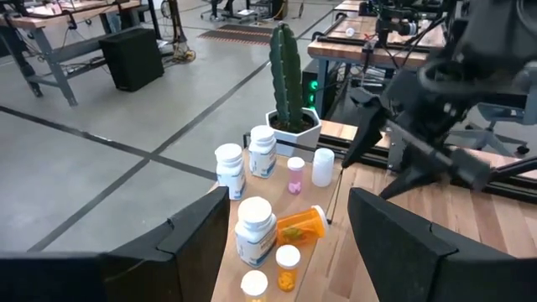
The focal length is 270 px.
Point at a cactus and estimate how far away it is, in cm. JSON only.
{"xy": [286, 74], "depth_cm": 58.9}
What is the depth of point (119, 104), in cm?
290.0
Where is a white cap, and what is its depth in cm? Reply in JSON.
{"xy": [254, 283], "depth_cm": 27.4}
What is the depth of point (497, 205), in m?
0.624
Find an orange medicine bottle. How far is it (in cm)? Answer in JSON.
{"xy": [300, 227], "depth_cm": 36.0}
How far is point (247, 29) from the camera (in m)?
5.315
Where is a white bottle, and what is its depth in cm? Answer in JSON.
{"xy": [228, 152], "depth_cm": 41.6}
